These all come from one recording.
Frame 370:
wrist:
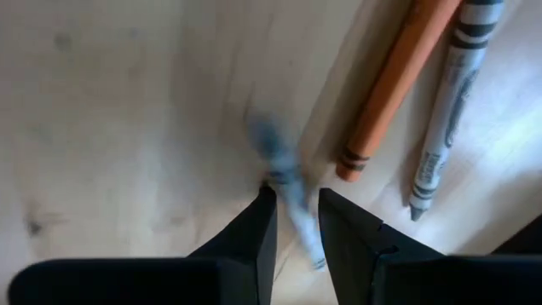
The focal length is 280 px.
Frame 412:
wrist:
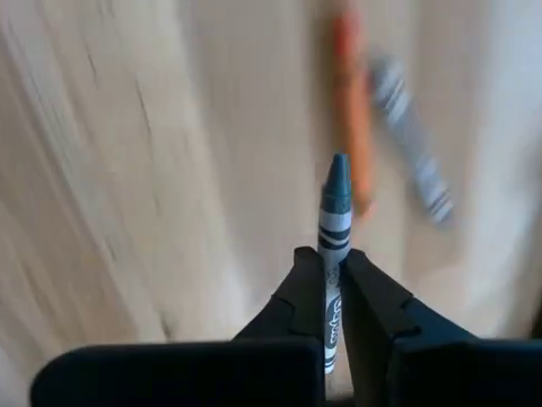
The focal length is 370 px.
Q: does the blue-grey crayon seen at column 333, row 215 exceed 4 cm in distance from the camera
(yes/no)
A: Yes
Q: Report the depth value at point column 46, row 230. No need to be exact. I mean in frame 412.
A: Around 17 cm
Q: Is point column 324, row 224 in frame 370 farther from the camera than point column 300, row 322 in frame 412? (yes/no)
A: Yes
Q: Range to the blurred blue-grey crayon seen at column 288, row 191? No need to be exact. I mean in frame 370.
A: Around 11 cm
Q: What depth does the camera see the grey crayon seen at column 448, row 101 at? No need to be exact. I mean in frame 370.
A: Around 9 cm
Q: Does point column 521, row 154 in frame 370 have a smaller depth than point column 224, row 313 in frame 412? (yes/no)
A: Yes
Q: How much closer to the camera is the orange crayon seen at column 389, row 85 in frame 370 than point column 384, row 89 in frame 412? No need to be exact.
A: 7 cm
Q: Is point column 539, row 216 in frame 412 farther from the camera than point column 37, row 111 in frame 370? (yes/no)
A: Yes
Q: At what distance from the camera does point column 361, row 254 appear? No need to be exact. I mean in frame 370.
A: Around 7 cm
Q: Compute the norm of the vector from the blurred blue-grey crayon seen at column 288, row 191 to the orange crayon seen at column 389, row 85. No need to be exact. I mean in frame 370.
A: Around 5 cm
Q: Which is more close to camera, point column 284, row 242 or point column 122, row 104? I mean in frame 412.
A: Point column 122, row 104
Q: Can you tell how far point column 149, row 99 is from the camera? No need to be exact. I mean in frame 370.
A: Around 8 cm
